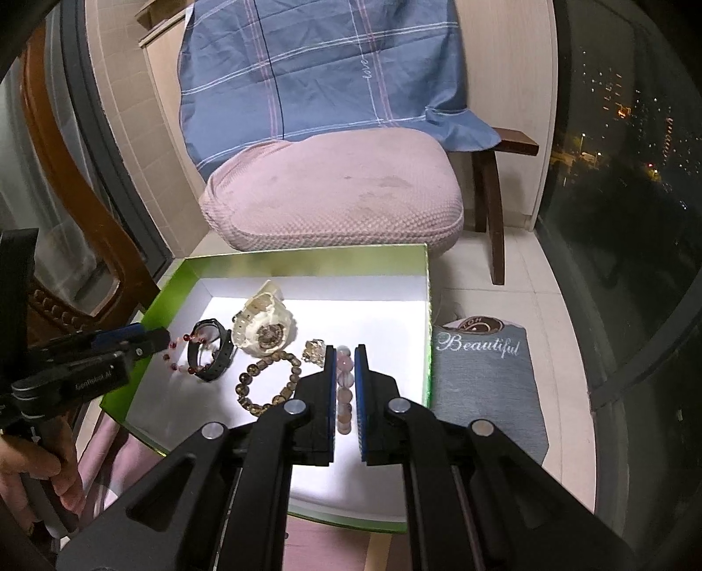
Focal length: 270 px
point (528,360) distance to camera: 21.2 centimetres
far object point (214,113) vs point (379,195): point (214,113)
real distance point (556,341) to point (528,360): 60.2 centimetres
